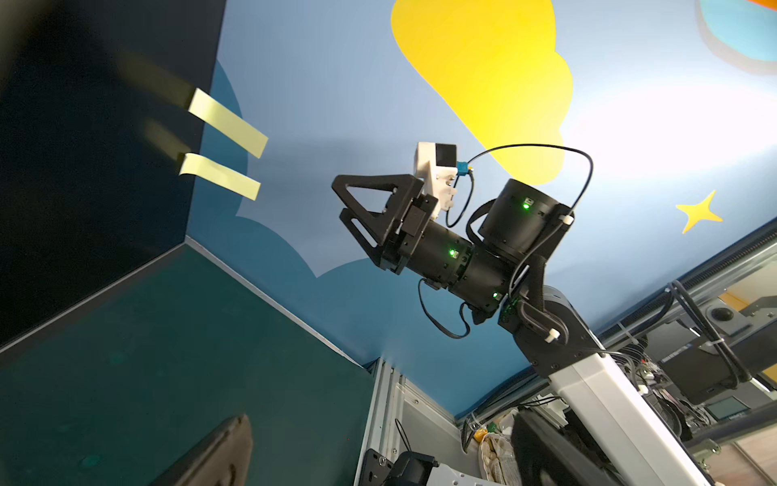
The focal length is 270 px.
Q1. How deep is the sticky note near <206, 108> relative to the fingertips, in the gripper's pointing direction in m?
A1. 0.186 meters

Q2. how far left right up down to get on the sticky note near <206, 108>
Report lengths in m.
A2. left by 0.141 meters / up by 0.094 meters

